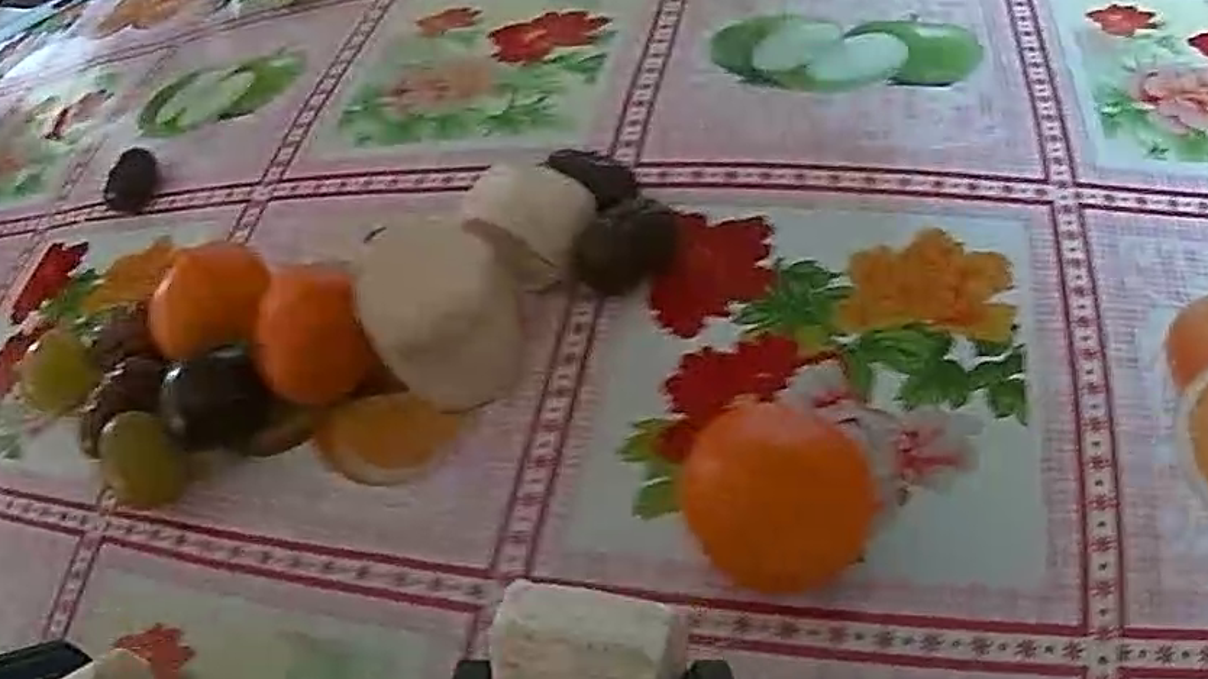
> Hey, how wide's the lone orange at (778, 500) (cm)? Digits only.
3.6
